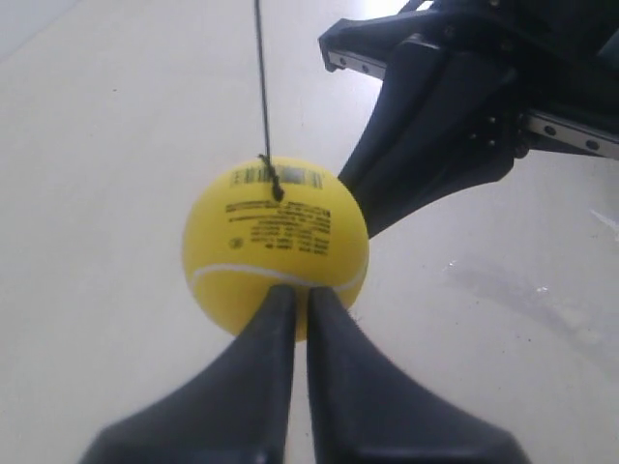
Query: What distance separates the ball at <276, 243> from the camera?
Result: 12.5 centimeters
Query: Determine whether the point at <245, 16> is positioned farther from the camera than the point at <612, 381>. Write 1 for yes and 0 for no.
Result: 1
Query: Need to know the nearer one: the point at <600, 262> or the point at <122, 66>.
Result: The point at <600, 262>
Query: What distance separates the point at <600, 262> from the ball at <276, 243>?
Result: 31.5 centimeters
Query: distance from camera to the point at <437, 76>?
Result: 16.6 centimeters
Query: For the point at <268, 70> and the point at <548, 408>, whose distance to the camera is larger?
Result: The point at <268, 70>
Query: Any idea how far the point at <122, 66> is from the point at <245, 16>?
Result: 18.2 centimeters
